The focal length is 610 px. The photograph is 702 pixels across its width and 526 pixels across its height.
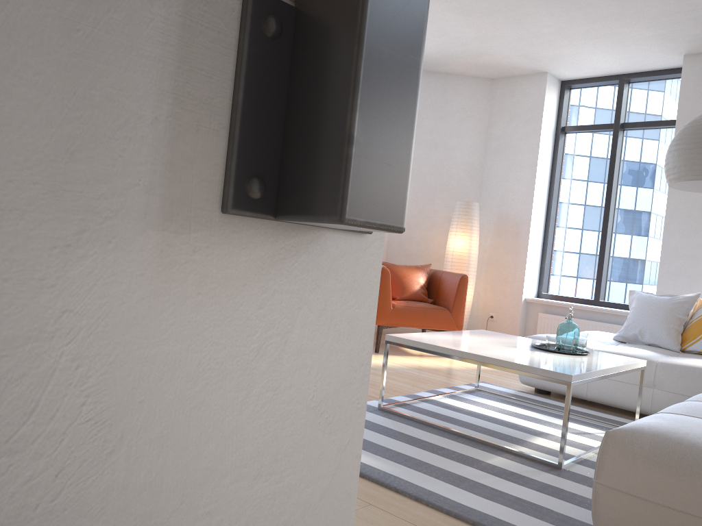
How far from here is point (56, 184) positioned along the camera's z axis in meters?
0.25

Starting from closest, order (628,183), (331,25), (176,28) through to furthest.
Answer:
(176,28)
(331,25)
(628,183)

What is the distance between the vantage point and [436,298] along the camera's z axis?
6.01m

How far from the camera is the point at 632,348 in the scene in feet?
13.6

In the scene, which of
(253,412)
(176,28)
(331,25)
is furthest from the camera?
(253,412)

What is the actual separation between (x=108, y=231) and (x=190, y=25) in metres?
0.11

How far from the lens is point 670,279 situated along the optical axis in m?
5.52

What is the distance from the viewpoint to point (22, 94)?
243 mm

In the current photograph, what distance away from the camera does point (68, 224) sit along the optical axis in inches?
10.2

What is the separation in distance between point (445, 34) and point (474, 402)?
350cm

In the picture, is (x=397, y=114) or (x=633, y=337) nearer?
(x=397, y=114)

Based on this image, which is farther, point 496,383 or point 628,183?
point 628,183

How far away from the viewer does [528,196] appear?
6484mm

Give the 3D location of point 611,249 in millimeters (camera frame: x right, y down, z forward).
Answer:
(2712, -139, 6338)

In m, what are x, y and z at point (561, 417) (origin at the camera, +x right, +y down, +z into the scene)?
(1.30, 0.95, 3.75)

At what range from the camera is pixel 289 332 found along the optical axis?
14.2 inches

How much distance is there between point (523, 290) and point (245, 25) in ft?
21.2

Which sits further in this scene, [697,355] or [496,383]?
[496,383]

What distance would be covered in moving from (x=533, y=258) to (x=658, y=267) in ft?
3.98

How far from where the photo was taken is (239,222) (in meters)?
0.33

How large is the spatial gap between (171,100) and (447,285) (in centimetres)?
565

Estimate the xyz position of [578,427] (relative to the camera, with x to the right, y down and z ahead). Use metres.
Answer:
(1.32, 0.96, 3.54)

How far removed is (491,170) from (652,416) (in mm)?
4900
